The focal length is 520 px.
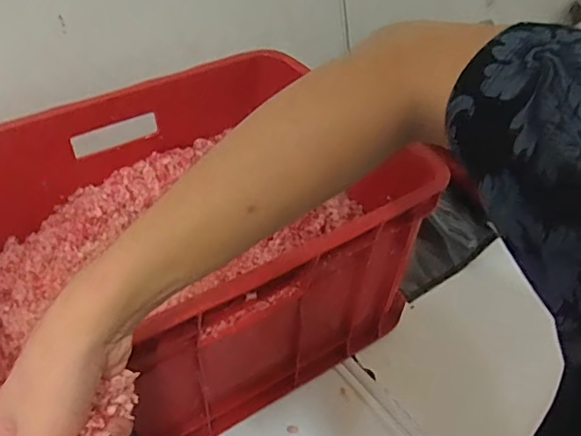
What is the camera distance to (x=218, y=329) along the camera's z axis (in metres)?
0.472

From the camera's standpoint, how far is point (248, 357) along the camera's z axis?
1.789 ft

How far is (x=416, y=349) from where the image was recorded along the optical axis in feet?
2.263

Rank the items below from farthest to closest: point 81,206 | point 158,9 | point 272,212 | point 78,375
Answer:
point 158,9, point 81,206, point 272,212, point 78,375

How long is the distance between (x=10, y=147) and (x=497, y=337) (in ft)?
2.123

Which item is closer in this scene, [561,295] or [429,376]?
[561,295]

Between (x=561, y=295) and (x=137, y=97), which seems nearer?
(x=561, y=295)

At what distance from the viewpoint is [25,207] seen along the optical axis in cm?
65.3

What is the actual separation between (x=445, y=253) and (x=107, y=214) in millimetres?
488

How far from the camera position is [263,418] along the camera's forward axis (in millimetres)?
613

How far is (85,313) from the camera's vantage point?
0.946ft

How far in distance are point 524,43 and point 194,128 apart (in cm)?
50.4

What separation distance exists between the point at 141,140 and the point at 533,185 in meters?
0.532

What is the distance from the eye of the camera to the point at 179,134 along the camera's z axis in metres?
0.728

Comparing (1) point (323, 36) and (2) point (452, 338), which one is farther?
(1) point (323, 36)

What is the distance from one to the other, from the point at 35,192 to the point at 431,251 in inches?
22.08

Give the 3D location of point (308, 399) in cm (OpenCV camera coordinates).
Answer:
(2.2, 22.3, 63.8)

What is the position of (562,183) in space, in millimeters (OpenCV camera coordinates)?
(141, -18, 287)

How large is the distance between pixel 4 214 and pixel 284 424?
43.2 centimetres

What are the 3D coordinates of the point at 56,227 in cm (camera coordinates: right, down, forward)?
(-30.0, 1.2, 65.0)

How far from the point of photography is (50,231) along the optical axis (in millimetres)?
648

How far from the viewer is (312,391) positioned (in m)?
0.645

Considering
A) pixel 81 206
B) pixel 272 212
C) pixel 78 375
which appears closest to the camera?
pixel 78 375
